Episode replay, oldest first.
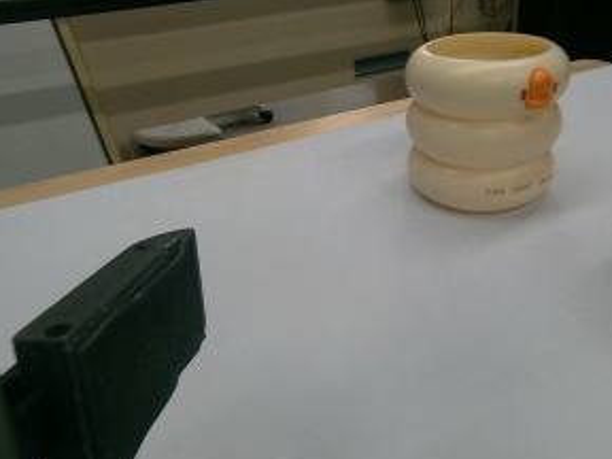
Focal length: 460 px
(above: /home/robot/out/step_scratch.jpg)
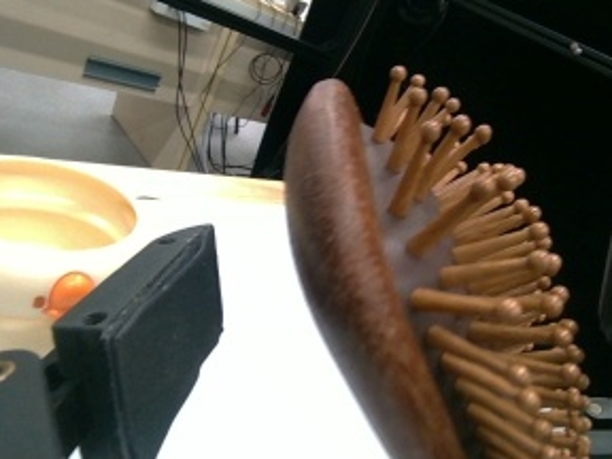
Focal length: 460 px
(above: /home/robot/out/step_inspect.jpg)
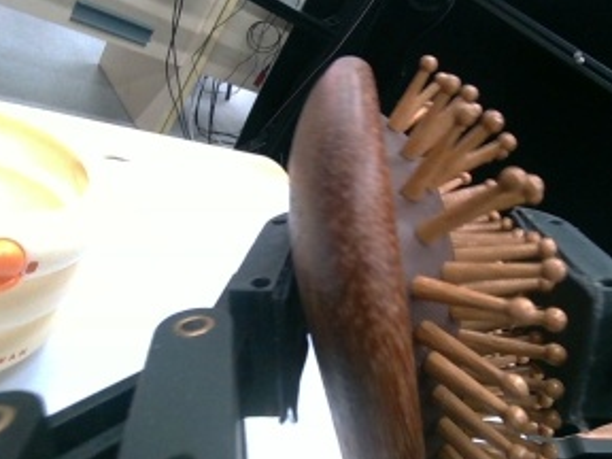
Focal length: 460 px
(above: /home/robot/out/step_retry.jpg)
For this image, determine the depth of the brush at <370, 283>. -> 63 mm
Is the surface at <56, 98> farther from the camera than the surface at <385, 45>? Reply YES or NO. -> YES
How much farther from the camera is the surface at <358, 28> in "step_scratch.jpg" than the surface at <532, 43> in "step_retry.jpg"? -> 358 mm
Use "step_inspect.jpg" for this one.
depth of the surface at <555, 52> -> 1026 mm
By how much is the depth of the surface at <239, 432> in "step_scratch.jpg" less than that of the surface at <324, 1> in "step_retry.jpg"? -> 1126 mm
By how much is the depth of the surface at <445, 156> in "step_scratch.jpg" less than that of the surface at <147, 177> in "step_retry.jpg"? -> 163 mm
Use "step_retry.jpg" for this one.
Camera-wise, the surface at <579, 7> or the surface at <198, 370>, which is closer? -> the surface at <198, 370>
